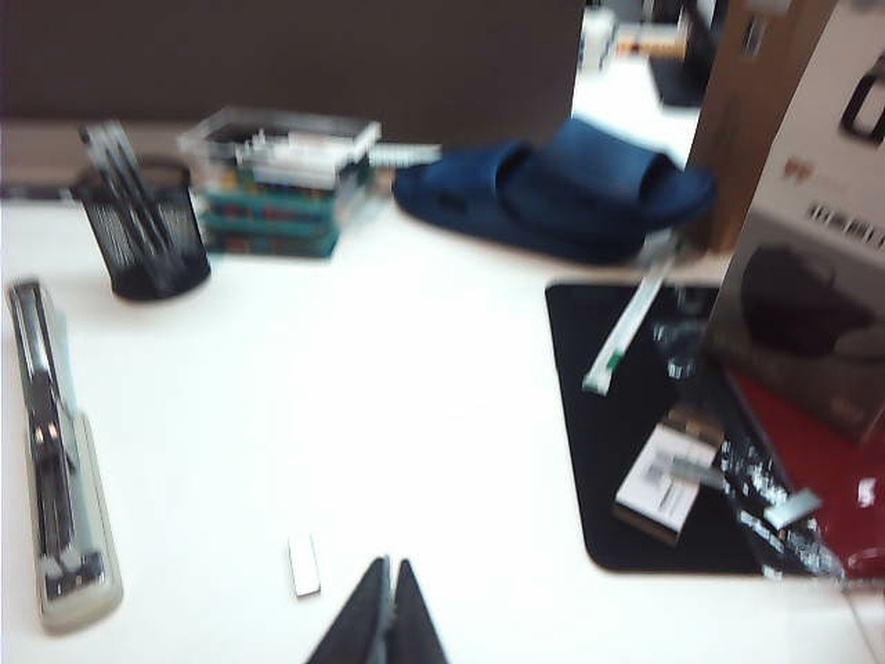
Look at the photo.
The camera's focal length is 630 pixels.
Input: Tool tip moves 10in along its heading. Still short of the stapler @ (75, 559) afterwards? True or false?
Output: false
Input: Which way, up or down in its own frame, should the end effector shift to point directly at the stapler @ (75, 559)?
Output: down
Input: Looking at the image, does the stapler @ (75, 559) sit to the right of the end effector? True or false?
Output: false
